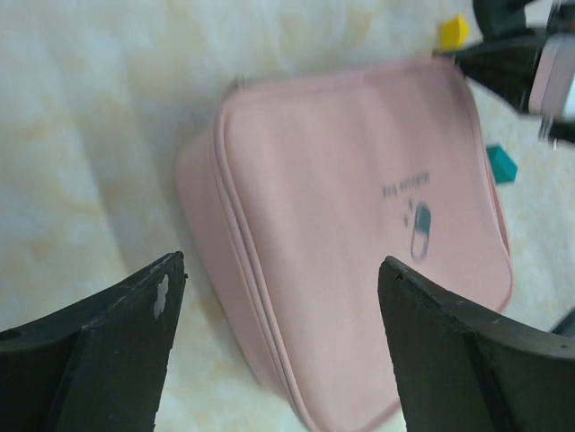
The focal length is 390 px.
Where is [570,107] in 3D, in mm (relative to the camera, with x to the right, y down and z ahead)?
(159, -61, 221)

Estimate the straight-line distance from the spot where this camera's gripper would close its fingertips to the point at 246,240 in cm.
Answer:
6.3

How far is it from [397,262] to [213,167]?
11.3 cm

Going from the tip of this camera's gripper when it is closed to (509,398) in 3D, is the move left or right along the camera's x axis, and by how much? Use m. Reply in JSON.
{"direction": "right", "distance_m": 0.040}

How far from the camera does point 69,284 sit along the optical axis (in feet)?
0.793

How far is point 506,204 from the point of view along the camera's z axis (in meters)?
0.529

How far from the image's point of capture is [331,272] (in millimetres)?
231

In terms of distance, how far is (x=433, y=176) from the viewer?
0.288 metres

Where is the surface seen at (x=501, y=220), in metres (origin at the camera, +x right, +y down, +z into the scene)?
(0.188, 0.004, 0.344)

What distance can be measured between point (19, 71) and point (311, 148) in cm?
18.7

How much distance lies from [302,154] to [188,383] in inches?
7.23

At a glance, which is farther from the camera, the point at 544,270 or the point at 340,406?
the point at 544,270

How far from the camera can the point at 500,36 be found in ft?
1.120

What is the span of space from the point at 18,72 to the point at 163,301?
0.206 meters

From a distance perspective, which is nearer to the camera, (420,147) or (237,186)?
(237,186)

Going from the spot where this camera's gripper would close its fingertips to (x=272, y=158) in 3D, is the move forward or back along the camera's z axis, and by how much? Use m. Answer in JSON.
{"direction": "forward", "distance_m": 0.067}

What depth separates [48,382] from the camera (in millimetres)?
62

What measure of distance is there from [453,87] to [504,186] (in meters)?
0.270

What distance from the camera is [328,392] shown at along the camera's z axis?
0.745 feet

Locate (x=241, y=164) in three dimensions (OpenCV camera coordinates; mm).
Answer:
(-25, -27, 205)

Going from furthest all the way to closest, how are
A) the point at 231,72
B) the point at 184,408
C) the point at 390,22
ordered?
the point at 390,22 → the point at 231,72 → the point at 184,408

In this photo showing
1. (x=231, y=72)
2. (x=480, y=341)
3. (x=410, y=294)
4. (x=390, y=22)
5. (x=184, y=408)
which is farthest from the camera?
(x=390, y=22)

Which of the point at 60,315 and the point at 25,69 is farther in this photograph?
the point at 25,69

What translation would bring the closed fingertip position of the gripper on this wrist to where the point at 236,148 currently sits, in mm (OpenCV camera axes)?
(-23, -55, 55)

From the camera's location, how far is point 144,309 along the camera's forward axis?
0.347ft

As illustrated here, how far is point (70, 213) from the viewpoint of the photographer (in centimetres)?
24.4

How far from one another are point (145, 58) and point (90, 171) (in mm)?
93
